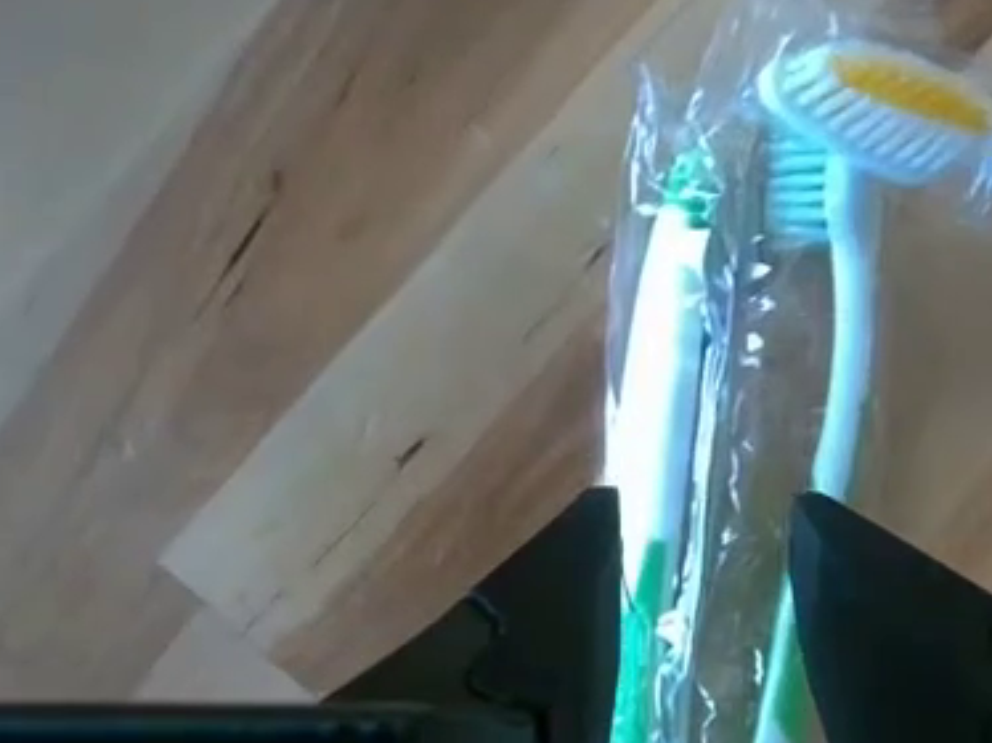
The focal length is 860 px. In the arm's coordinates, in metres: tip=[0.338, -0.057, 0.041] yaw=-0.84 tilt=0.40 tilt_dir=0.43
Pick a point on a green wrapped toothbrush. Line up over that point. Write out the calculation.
Green wrapped toothbrush: pixel (656, 407)
Where the gripper would land: (672, 518)
Offset right in the picture ≈ -0.002 m
Offset up in the picture ≈ 0.017 m
Picture right, in the arm's axes = (cos(yaw), sin(yaw)) = (cos(-0.84), sin(-0.84)) = (0.667, -0.745)
Picture up, in the arm's axes = (-sin(yaw), cos(yaw)) = (0.745, 0.667)
Move = offset right × picture right + offset up × picture up = -0.002 × (0.667, -0.745) + 0.017 × (0.745, 0.667) = (0.011, 0.013) m
New position = tip + move = (0.338, -0.057) + (0.011, 0.013) = (0.349, -0.044) m
Distance to move = √(0.011² + 0.013²) = 0.017 m
Already lined up (within 0.02 m)? 0.017 < 0.02, so yes
